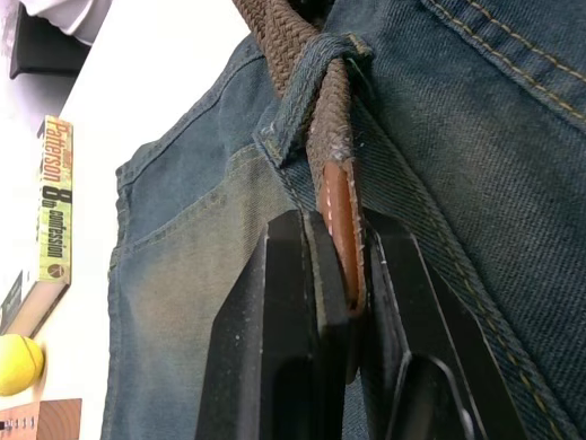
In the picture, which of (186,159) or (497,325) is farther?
(186,159)

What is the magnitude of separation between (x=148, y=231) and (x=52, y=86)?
0.673 metres

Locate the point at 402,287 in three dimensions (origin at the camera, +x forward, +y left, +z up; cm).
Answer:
(6.4, -1.6, -1.0)

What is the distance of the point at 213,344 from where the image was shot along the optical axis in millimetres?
63

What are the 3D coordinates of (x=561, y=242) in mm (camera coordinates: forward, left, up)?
(98, -61, -5)

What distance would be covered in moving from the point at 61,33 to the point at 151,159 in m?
0.655

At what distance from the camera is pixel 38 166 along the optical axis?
0.549 meters

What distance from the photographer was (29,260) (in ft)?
1.596

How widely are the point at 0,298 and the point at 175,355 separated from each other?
1.469 feet

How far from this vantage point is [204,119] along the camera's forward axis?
10.95 inches

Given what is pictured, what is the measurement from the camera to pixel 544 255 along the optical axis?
3.92 inches

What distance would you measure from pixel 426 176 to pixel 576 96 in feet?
0.134

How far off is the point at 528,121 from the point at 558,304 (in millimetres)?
46

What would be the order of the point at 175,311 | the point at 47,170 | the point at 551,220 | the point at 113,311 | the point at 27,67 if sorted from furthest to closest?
the point at 27,67, the point at 47,170, the point at 113,311, the point at 175,311, the point at 551,220

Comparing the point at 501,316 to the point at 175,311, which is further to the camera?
the point at 175,311

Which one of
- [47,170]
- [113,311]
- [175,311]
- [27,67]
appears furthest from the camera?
[27,67]

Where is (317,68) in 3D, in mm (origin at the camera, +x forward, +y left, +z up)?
(125, -7, 43)

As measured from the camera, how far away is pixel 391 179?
127 millimetres

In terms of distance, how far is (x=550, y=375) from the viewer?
9.2 cm

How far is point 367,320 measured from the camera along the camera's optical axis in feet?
0.224

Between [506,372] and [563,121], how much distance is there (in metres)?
0.061

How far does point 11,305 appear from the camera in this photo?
0.515 m
